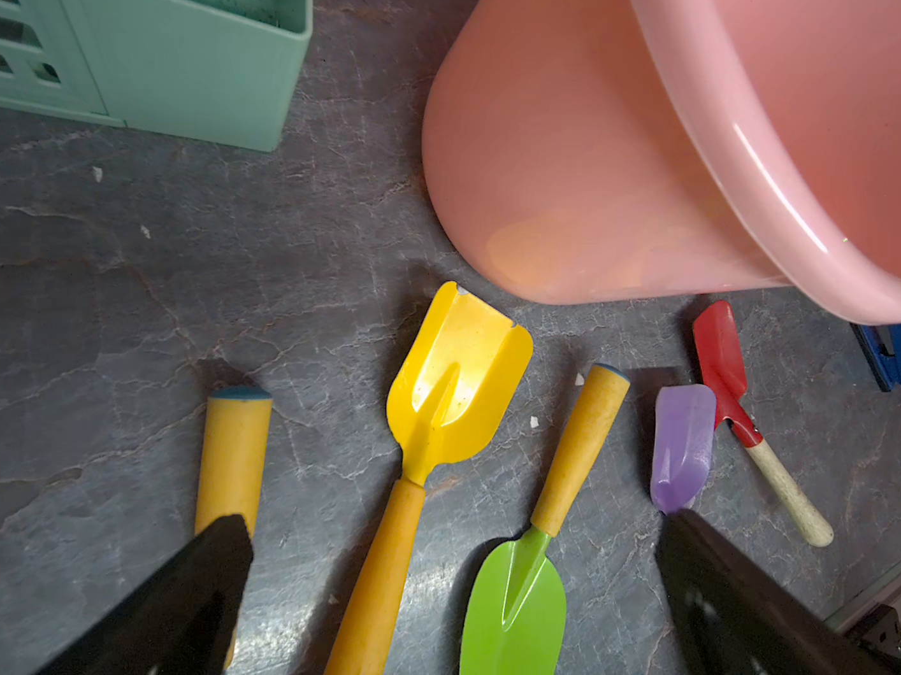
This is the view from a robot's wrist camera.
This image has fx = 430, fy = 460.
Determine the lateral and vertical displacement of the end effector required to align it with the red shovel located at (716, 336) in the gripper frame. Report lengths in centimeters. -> 22.8 centimetres to the right; 11.5 centimetres down
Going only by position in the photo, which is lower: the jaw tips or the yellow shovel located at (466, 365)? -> the jaw tips
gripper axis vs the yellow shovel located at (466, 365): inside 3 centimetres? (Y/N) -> N
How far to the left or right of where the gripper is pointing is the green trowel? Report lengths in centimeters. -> 3.7 centimetres to the right
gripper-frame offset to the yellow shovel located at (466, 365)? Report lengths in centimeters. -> 0.7 centimetres to the right; 6.1 centimetres down; 14.2 centimetres forward
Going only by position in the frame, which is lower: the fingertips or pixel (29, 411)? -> the fingertips
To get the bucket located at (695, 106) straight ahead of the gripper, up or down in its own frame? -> up
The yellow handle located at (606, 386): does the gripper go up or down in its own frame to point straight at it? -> down
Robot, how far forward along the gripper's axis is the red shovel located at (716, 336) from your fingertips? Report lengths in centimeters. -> 25.4 centimetres
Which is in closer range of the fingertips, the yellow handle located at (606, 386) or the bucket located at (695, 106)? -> the bucket
